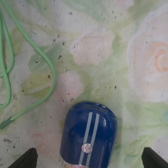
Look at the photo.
In the wrist camera image, what side-to-side and up-down translation aligns the tool tip with the electric shaver at 88,133? (in millimeters)
left: 2 millimetres, up: 12 millimetres
Along the approach axis only, how far from the fingertips to the electric shaver at 88,133? (in millimeters)
about 11 millimetres
